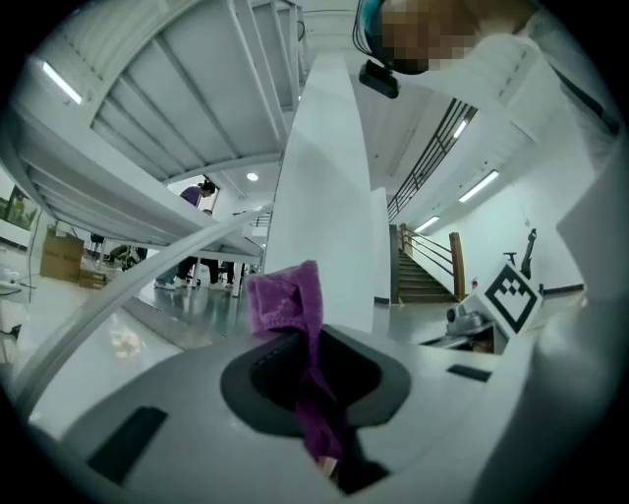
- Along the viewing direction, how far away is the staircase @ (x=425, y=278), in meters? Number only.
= 2.634
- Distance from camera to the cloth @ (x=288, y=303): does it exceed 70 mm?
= yes
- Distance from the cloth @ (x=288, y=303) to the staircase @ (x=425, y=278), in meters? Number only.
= 3.490
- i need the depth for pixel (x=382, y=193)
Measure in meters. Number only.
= 2.691
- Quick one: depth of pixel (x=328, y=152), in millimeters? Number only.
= 330
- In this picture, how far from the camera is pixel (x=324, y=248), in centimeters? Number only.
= 27.6
